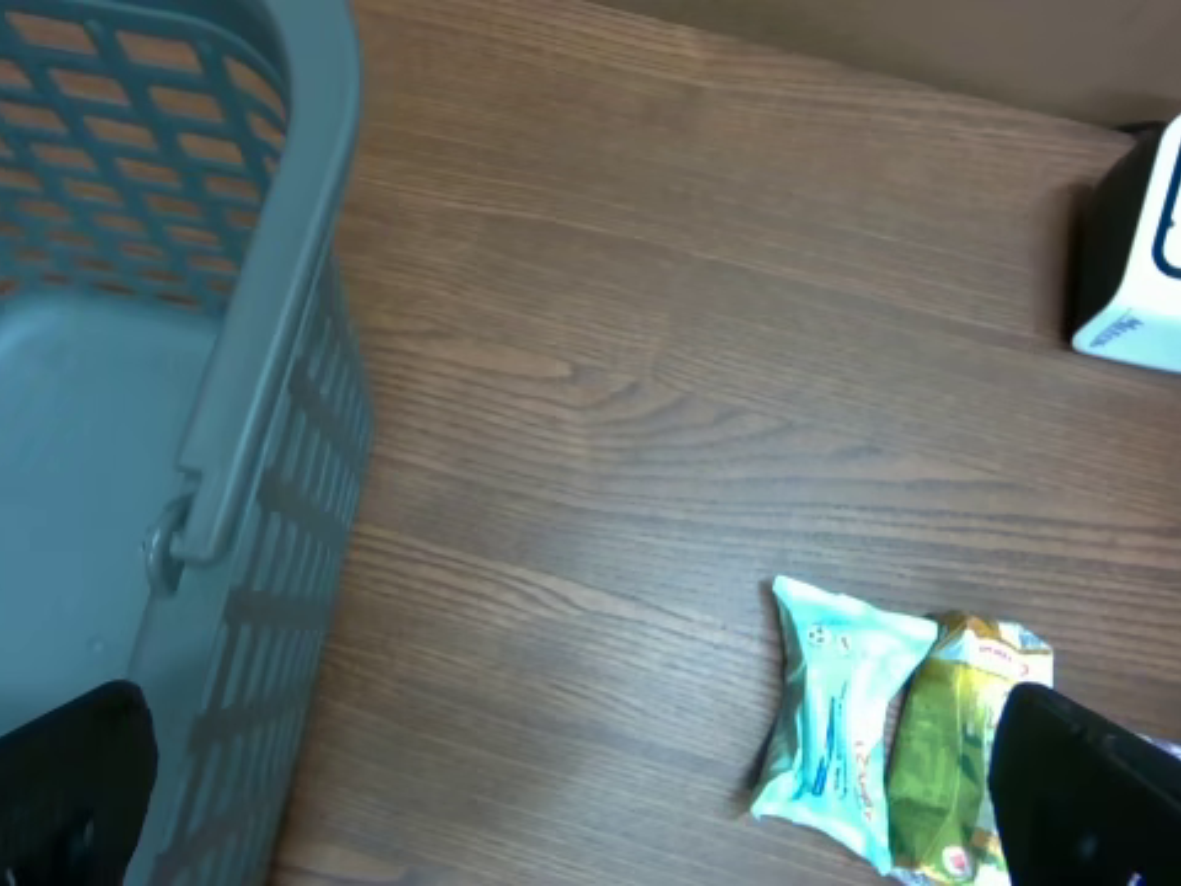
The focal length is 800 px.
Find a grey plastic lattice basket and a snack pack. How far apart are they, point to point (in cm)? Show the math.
Grey plastic lattice basket: at (72, 402), depth ≈ 45.5 cm
Snack pack: at (859, 643), depth ≈ 41.5 cm
Offset in the image plane ≈ 45.5 cm
Depth offset = 45.5 - 41.5 = 4.0 cm
Total distance = sqrt(offset in the image plane^2 + depth offset^2) = sqrt(45.5^2 + 4.0^2) = 45.7 cm
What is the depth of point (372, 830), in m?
0.412
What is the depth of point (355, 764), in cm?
42.0
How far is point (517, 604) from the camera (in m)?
0.442
